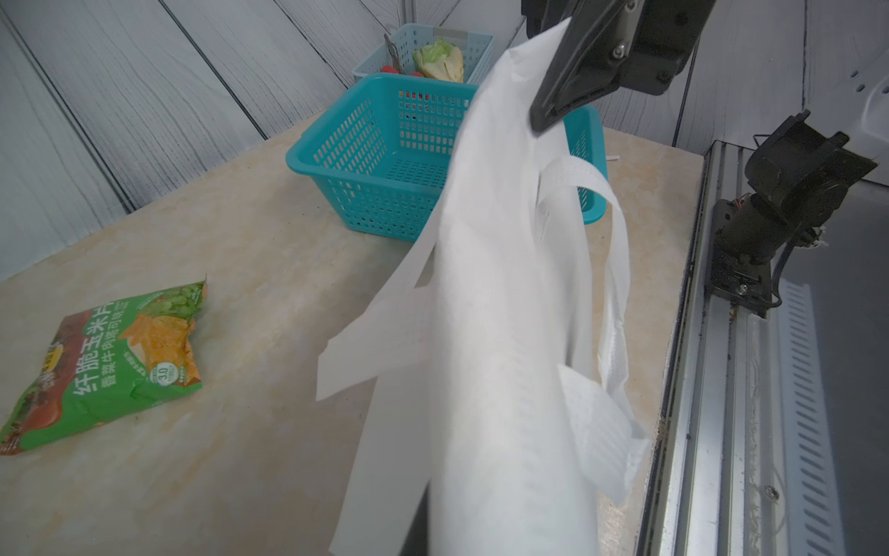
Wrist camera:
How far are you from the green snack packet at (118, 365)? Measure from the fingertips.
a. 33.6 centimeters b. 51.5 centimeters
a. 33.6 centimeters

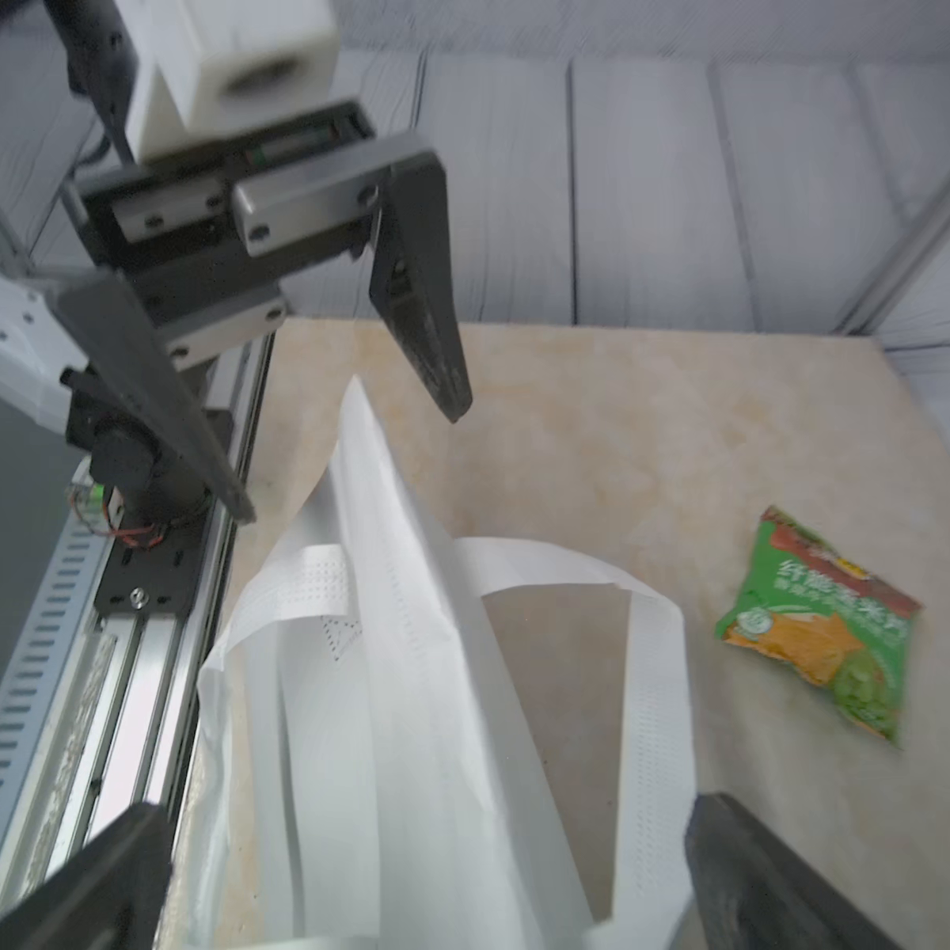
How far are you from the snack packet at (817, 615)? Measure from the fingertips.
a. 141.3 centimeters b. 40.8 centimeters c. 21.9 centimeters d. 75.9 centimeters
b. 40.8 centimeters

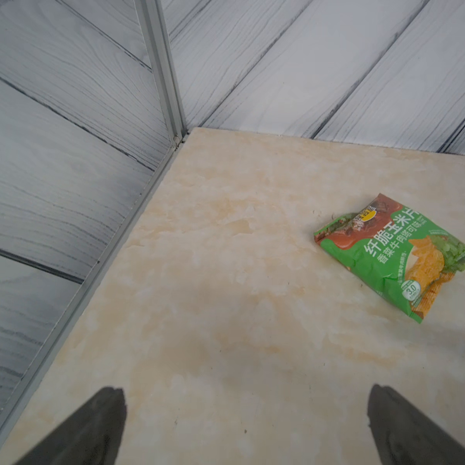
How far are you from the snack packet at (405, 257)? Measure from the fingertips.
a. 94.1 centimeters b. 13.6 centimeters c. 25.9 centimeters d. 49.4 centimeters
c. 25.9 centimeters

